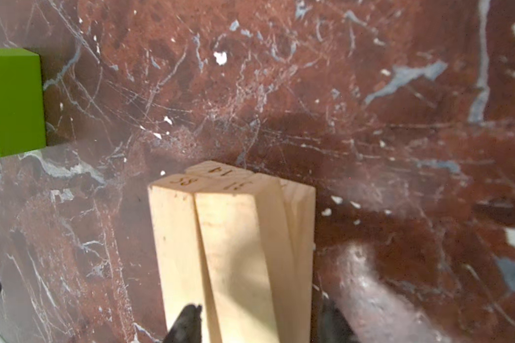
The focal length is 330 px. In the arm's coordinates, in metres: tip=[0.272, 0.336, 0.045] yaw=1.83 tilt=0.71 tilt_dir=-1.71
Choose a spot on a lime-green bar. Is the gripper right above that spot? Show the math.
Lime-green bar: at (7, 69)
Where the gripper would land: (264, 309)
Error right in the image ≈ -0.196 m
Error up in the image ≈ 0.060 m
Image right, in the arm's axes = (cos(yaw), sin(yaw)) = (cos(1.83), sin(1.83)) = (-0.256, 0.967)
Image up, in the arm's axes = (-sin(yaw), cos(yaw)) = (-0.967, -0.256)
Move = error right × image right + error up × image up = -0.196 × (-0.256, 0.967) + 0.060 × (-0.967, -0.256) = (-0.008, -0.205) m
Goal = tip + move = (0.272, 0.336) + (-0.008, -0.205) = (0.264, 0.131) m
Length of the move = √((-0.008)² + (-0.205)²) = 0.205 m
Lined up (within 0.02 m)? 0.205 ≥ 0.02, so no
